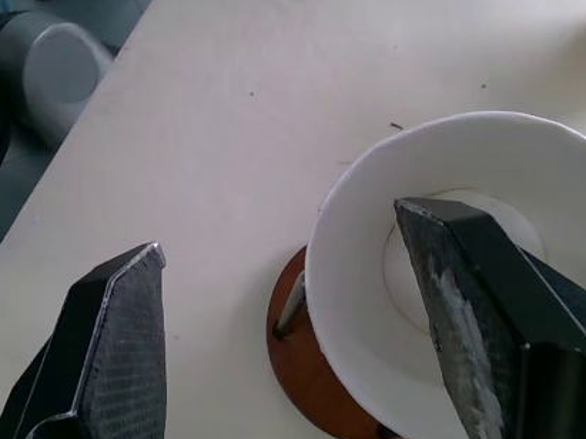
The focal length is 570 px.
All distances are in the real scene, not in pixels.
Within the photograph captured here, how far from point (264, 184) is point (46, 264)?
0.111 metres

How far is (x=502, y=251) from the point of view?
0.075m

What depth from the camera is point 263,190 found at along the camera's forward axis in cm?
27.8

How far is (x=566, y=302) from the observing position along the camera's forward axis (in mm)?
69

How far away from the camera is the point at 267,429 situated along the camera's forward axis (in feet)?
0.769

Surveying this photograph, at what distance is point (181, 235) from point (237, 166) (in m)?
0.046

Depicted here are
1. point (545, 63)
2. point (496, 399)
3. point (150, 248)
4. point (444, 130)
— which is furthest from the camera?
point (545, 63)

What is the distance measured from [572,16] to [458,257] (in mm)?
318

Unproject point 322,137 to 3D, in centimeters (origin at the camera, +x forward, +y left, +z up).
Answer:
(29.3, -1.5, 4.2)

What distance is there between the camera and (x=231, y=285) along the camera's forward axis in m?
0.257

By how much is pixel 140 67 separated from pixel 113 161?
0.056 m

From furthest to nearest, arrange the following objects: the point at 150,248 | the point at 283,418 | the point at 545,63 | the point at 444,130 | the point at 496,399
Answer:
the point at 545,63
the point at 283,418
the point at 444,130
the point at 150,248
the point at 496,399

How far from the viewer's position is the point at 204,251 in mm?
262

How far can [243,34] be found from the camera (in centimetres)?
30.8

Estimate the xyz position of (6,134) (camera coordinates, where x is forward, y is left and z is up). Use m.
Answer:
(0.456, 0.244, 0.073)

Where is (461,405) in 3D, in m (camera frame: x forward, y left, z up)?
(0.081, -0.023, -0.026)

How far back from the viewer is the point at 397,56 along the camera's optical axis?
1.036ft

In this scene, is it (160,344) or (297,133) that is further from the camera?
(297,133)

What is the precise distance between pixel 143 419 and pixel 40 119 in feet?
1.401

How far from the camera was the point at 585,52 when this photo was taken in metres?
0.327

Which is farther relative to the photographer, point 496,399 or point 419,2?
point 419,2

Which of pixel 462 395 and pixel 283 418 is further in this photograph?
pixel 283 418

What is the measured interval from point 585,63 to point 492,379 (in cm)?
30.5
